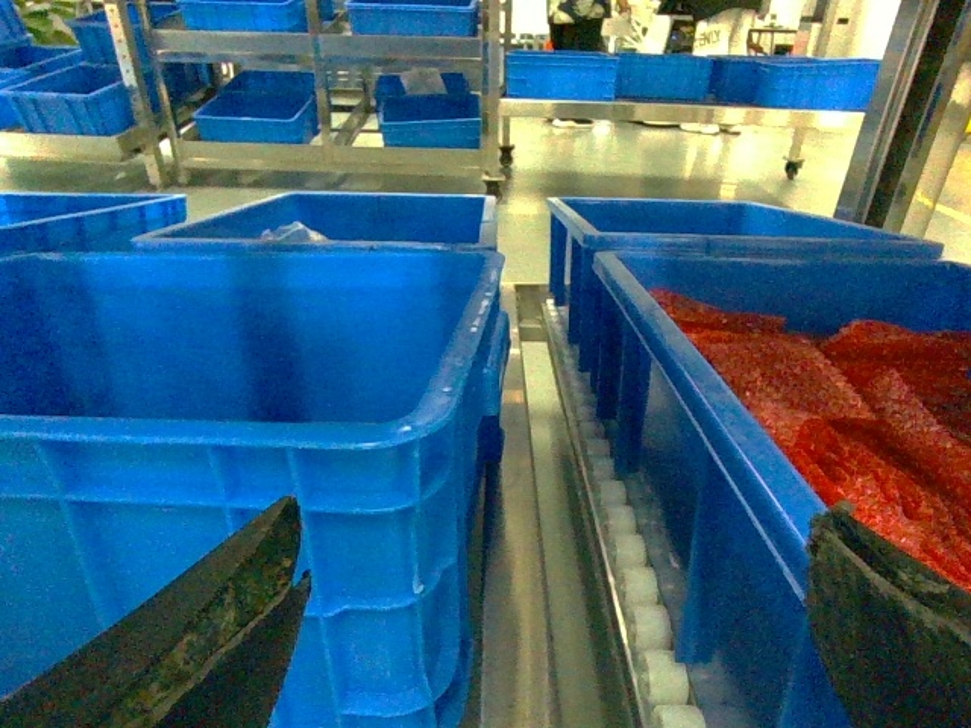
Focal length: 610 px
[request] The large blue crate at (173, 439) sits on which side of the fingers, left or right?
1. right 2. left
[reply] 2
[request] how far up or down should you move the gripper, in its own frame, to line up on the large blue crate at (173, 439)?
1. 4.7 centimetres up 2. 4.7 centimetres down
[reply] 2
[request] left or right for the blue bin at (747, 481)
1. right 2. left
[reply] 1
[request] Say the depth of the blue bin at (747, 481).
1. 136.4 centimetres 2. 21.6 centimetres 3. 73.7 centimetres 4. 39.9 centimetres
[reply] 2
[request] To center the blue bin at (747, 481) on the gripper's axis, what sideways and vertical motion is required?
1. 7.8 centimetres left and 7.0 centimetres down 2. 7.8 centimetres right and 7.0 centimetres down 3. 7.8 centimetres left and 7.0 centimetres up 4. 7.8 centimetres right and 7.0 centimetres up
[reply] 2
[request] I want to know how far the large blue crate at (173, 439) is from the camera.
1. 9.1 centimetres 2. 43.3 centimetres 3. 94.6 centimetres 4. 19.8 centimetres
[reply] 4
